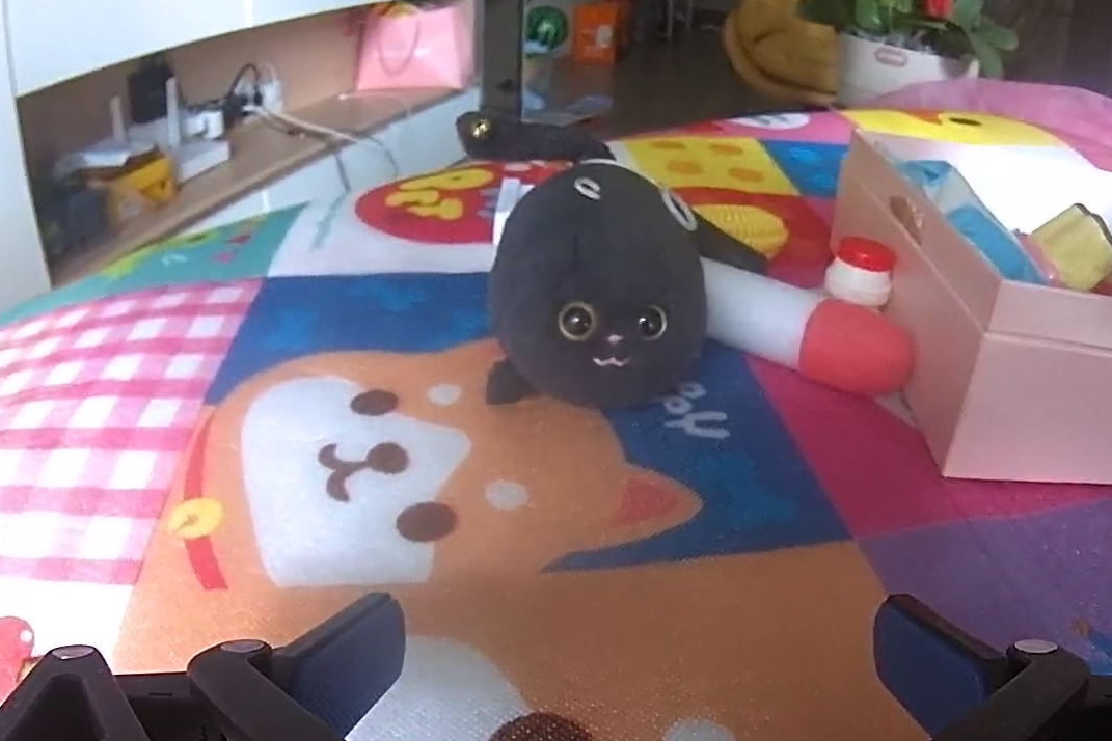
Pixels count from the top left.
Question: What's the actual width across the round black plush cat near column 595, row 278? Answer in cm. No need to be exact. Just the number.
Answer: 7

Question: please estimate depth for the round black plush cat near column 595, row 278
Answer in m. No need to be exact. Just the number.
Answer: 0.22

